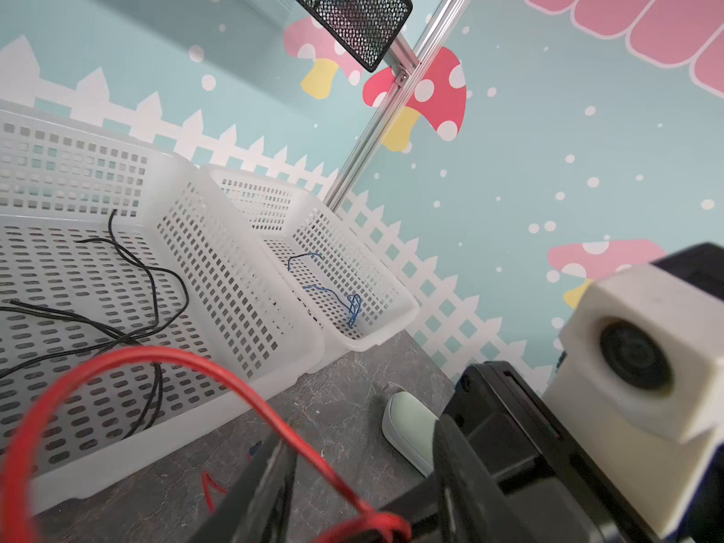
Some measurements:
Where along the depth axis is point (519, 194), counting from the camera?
Around 602 millimeters
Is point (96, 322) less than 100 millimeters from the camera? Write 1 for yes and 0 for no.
0
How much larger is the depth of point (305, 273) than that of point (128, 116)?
Around 198 millimeters
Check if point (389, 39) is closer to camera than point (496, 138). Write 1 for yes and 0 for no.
1
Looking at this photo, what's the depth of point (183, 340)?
Around 334 millimeters
